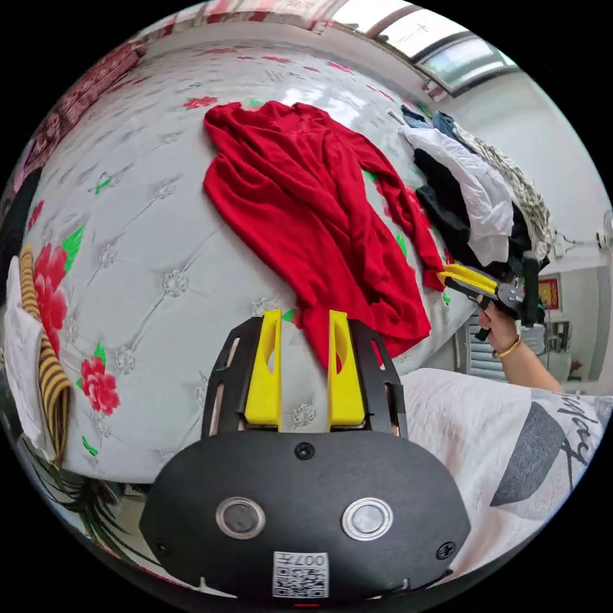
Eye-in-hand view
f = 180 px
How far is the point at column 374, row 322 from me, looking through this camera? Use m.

0.23m

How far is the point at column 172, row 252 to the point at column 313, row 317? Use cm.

17cm

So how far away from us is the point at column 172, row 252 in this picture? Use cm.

15cm

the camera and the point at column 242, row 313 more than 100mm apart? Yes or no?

yes

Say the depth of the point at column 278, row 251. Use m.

0.19m

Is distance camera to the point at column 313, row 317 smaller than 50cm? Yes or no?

yes

